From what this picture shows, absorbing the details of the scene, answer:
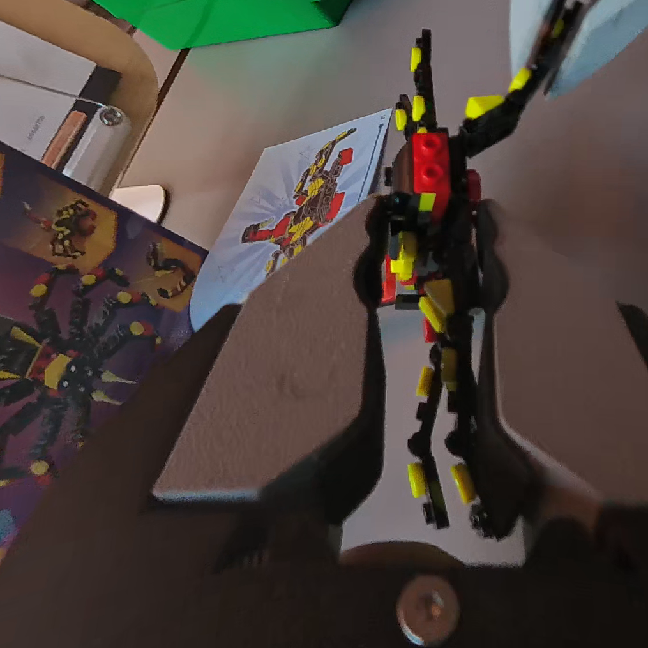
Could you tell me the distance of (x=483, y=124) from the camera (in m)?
0.125

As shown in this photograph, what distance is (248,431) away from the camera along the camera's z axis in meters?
0.078

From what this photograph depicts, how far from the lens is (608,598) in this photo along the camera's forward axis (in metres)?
0.050

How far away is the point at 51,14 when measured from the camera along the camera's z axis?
33.8cm

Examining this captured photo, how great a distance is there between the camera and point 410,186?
115 mm

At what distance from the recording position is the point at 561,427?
0.069 meters

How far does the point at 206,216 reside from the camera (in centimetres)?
35.4

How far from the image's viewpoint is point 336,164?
0.279 metres
